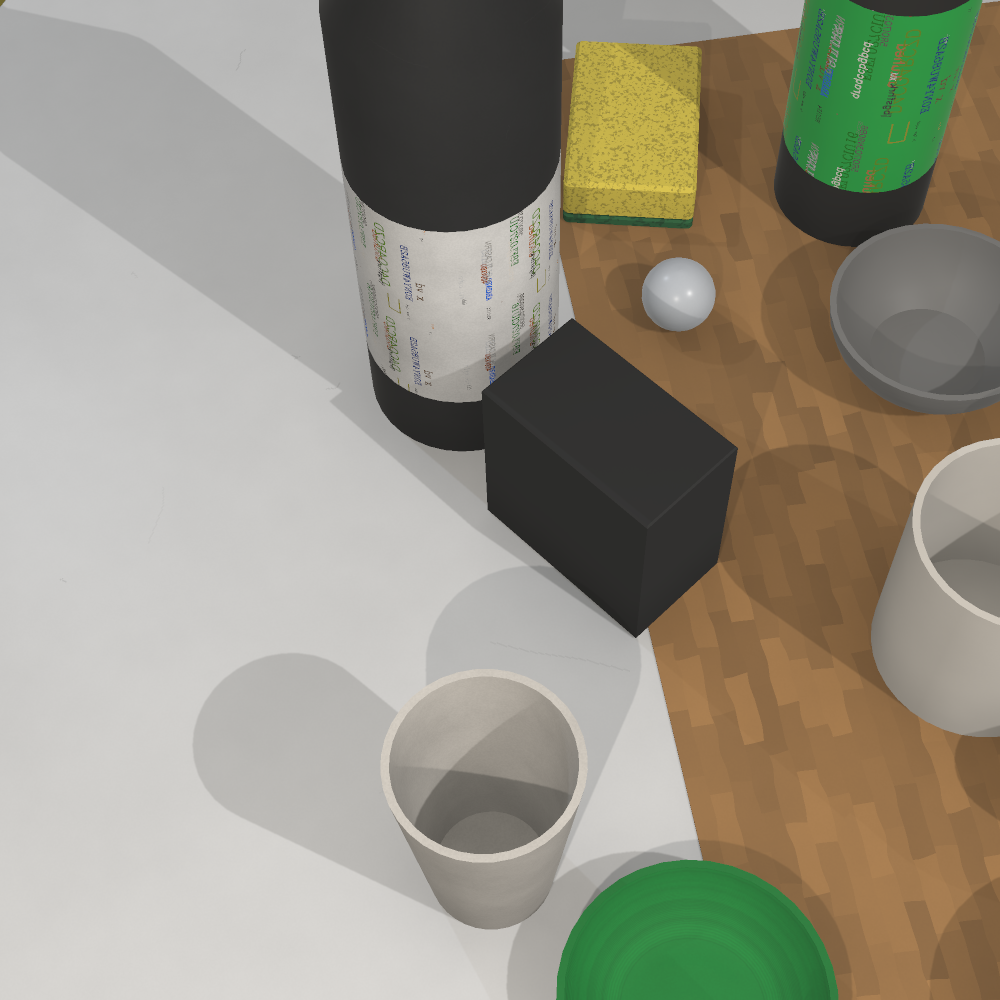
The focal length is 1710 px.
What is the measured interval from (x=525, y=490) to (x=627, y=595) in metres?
0.062

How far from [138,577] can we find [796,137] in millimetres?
370

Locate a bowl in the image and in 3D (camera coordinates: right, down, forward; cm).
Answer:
[922, 317], at (20.2, -8.7, 82.0)

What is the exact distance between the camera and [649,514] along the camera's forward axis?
0.660 metres

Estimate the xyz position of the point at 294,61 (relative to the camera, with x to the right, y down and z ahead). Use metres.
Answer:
(-0.111, -0.237, 0.923)

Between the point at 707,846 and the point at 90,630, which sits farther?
the point at 90,630

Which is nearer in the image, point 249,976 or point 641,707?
point 249,976

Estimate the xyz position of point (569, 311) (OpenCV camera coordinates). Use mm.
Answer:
(34, -92, 832)

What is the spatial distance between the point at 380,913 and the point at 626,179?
1.225 ft

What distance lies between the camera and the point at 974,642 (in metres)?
0.648

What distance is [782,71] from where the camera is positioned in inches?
35.88

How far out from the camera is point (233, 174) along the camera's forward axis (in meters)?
0.882

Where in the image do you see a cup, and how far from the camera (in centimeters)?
(485, 790), 68.0 centimeters

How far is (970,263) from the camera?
2.660 feet

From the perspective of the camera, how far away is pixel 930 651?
0.674 m

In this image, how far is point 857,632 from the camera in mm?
737

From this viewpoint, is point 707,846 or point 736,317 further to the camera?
point 736,317

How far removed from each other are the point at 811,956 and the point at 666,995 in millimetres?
57

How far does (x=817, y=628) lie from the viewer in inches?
29.08
